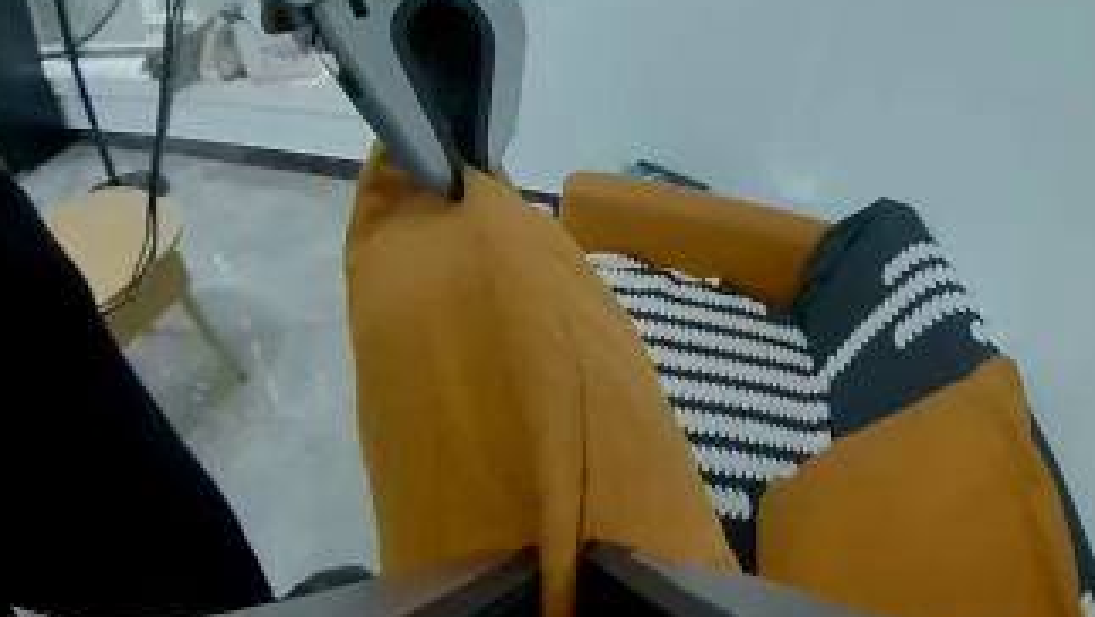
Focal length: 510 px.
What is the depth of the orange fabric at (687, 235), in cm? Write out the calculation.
Actual size ≈ 17.5 cm
Edge pixels: (679, 270), (699, 191)
Size in the image = sqrt((699 - 679)^2 + (270 - 191)^2) = 81 px
Depth = focal length * actual size / size in the image = 510 * 17.5 / 81 = 110.2 cm
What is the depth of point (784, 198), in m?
1.577
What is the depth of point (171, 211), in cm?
94.0
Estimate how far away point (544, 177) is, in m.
1.814
